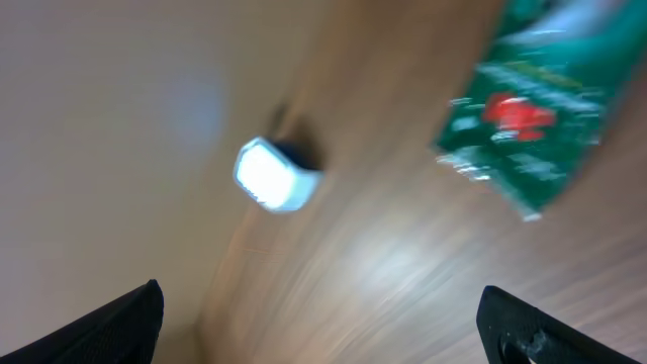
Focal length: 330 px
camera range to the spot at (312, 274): 60.5 centimetres
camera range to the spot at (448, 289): 40.5 centimetres
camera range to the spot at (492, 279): 36.4 centimetres
